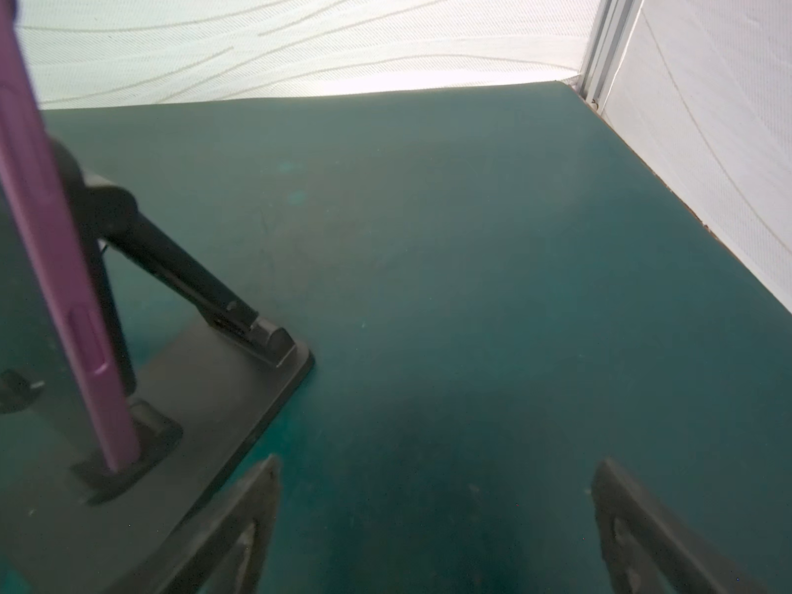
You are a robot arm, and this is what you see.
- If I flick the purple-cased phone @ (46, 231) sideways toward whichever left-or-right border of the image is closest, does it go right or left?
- Left
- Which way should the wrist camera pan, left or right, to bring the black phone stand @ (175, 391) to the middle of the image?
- Left
